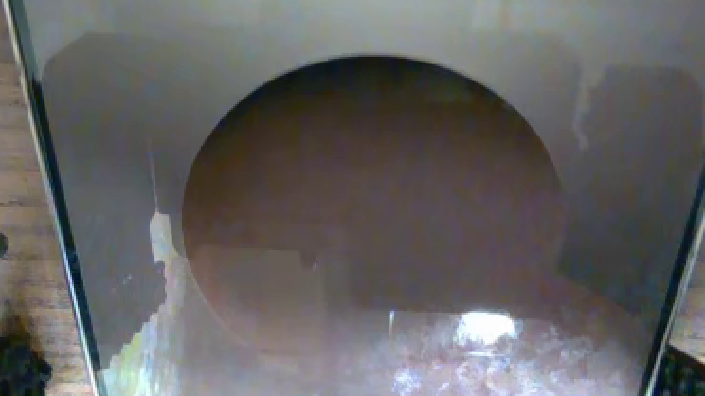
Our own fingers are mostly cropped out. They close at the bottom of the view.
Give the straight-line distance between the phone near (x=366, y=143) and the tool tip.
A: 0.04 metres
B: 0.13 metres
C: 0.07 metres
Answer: A
